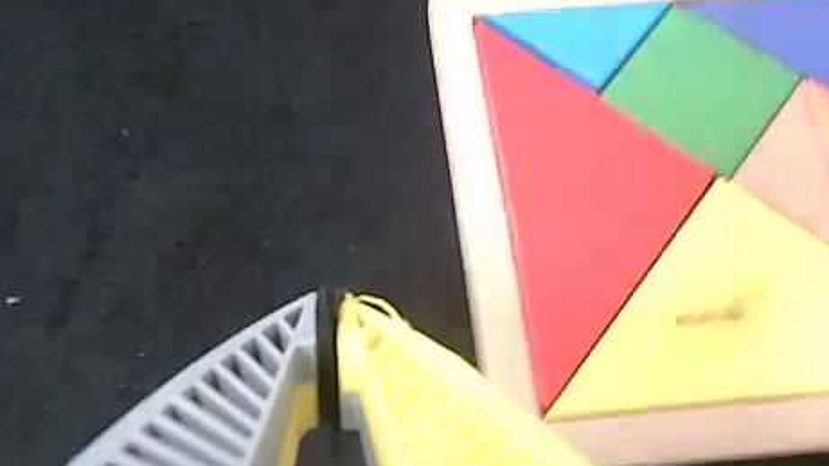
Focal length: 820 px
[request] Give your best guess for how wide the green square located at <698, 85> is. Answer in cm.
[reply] 3.5 centimeters
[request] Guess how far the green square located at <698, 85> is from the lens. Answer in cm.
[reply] 20.1 centimeters
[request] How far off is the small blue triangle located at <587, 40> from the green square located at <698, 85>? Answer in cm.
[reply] 2.9 centimeters
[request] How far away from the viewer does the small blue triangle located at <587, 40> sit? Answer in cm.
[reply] 20.6 centimeters
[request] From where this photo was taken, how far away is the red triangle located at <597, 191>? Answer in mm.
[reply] 189 millimeters
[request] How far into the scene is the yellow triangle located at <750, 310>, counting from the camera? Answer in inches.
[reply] 7.0 inches
